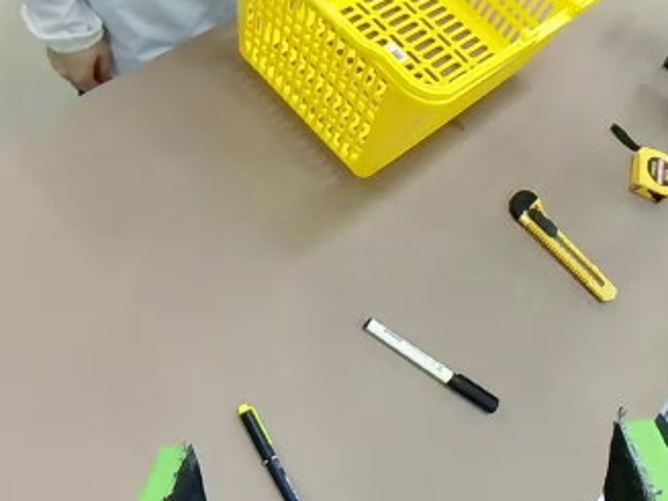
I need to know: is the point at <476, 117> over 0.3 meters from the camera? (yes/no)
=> Yes
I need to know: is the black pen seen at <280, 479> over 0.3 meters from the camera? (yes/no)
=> Yes
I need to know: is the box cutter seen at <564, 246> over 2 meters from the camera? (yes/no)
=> No
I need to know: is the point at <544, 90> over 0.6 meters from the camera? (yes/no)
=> Yes
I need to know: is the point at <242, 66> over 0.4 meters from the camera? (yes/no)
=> Yes
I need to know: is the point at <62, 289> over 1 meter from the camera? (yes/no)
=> No
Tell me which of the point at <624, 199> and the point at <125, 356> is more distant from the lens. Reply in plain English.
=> The farther one is the point at <624, 199>.
